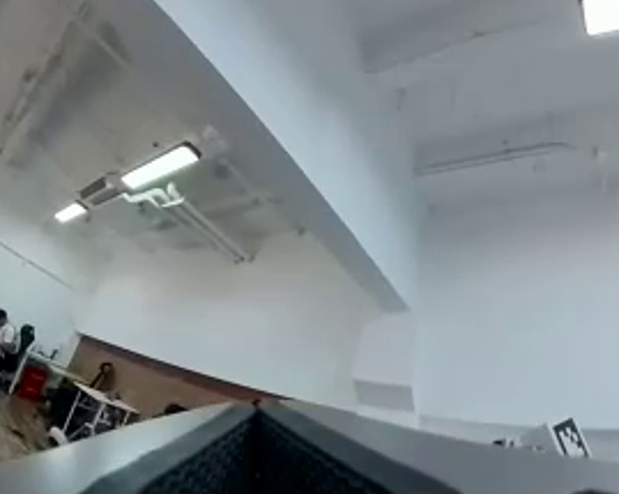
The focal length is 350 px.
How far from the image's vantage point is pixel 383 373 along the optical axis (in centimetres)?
220.6

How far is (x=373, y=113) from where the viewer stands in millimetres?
2176

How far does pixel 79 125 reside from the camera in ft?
11.11

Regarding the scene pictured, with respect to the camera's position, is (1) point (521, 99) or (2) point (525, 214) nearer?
(1) point (521, 99)

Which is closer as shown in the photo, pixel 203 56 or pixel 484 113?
pixel 203 56

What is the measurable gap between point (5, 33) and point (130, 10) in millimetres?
3342

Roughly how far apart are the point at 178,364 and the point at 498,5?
4268mm

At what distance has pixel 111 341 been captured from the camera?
4.60 m

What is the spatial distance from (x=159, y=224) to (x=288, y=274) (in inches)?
83.23

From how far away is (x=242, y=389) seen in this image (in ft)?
10.40

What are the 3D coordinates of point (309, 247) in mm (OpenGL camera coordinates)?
(3, -2, -3567)

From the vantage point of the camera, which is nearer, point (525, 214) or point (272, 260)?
point (525, 214)

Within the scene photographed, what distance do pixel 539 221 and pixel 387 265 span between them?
1273mm

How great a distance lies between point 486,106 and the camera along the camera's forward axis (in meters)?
2.23

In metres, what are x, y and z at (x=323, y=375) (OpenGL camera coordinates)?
(0.129, -1.063, -2.827)

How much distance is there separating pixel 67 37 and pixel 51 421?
15.296ft

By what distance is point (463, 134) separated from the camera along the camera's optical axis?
8.138ft

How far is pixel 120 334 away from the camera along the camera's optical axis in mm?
4573

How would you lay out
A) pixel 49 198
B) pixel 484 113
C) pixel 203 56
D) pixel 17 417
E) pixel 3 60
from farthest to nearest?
pixel 49 198 > pixel 17 417 > pixel 3 60 > pixel 484 113 > pixel 203 56

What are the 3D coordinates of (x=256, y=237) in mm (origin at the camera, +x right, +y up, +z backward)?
(-616, 105, -4058)

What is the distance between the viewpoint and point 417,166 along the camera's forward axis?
266.5cm

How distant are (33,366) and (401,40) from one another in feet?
20.98

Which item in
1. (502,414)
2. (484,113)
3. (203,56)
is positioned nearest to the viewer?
(203,56)
